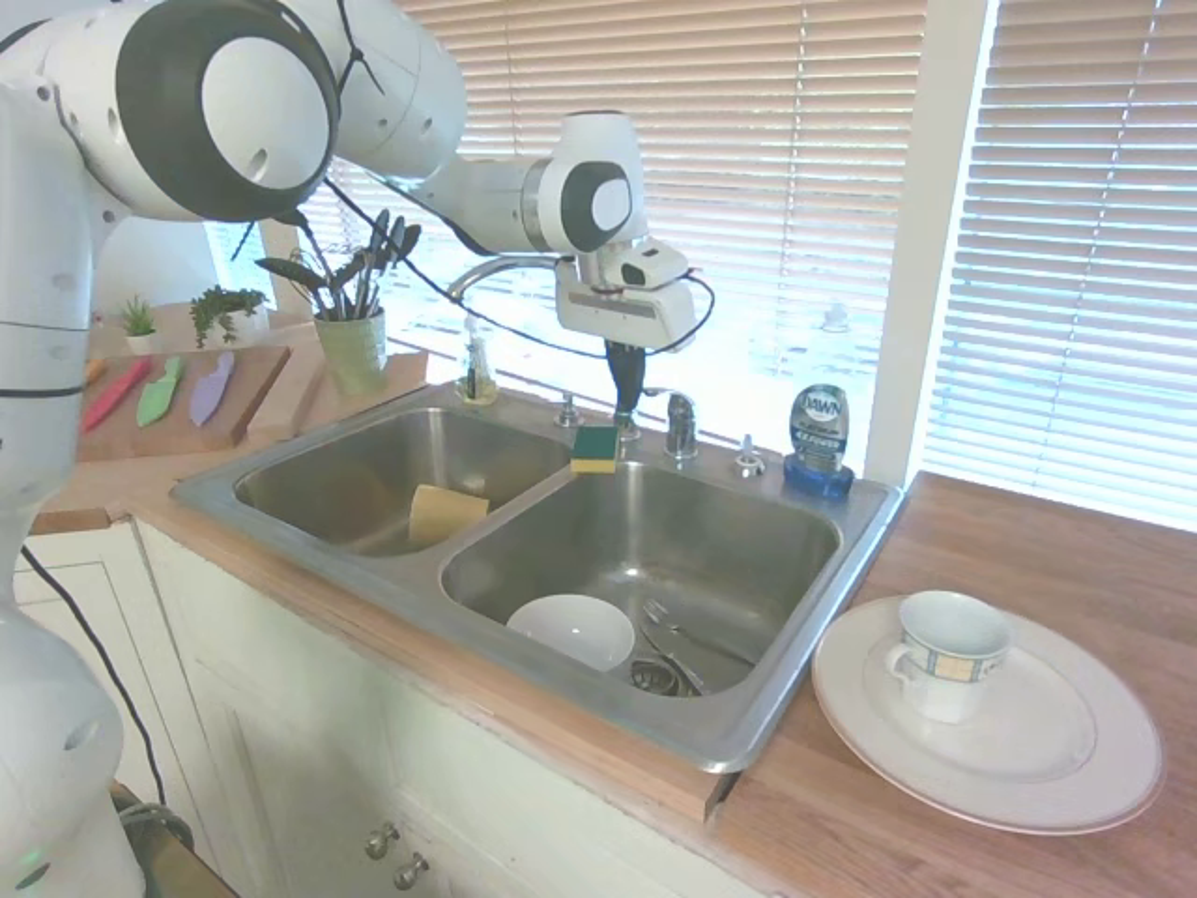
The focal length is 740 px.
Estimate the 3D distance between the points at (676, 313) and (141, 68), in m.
0.546
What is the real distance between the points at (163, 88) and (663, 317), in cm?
53.4
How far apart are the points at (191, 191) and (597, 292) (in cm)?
52.2
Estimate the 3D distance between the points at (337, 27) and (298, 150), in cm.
12.0
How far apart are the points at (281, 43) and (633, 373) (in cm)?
57.5
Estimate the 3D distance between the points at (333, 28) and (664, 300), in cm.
42.5
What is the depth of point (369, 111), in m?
0.479
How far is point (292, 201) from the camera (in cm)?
39.2
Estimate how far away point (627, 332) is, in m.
0.853
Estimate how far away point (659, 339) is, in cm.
82.0
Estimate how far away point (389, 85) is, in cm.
47.7
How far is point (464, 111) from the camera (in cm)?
54.2
